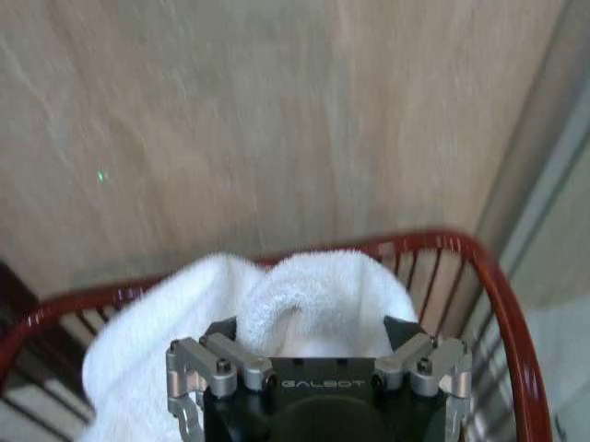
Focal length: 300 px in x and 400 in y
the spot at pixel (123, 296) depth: 25.8 centimeters
